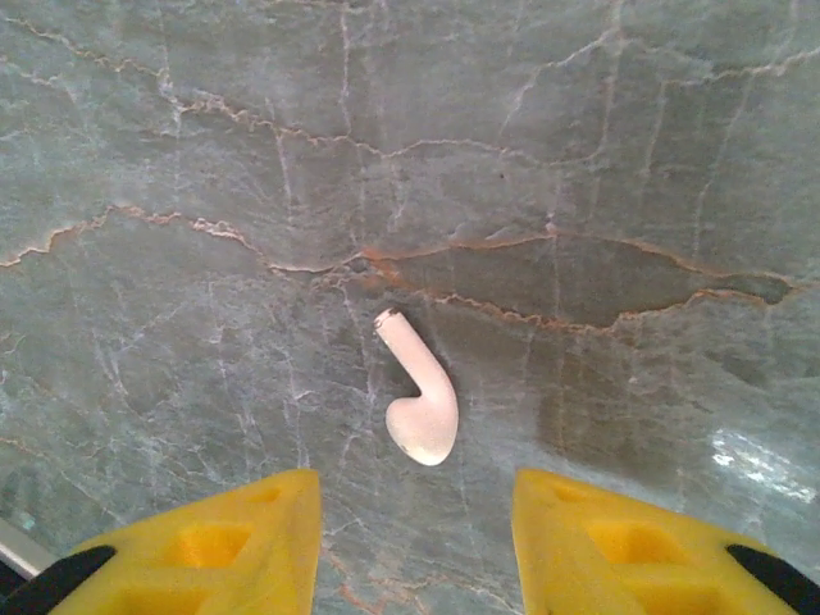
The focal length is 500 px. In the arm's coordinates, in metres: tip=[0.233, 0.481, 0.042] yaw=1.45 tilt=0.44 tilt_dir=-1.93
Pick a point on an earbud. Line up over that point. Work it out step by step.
Earbud: at (423, 423)
Going straight down, the gripper lands at: (450, 440)
Error right in the image ≈ -0.006 m
Error up in the image ≈ 0.003 m
Image right, in the arm's axes = (cos(yaw), sin(yaw)) = (cos(1.45), sin(1.45)) = (0.121, 0.993)
Image up, in the arm's axes = (-sin(yaw), cos(yaw)) = (-0.993, 0.121)
Move = error right × image right + error up × image up = -0.006 × (0.121, 0.993) + 0.003 × (-0.993, 0.121) = (-0.004, -0.006) m
Target = tip + move = (0.233, 0.481) + (-0.004, -0.006) = (0.229, 0.475) m
Distance to move = √((-0.004)² + (-0.006)²) = 0.007 m
Lined up already (within 0.02 m)? 0.007 < 0.02, so yes
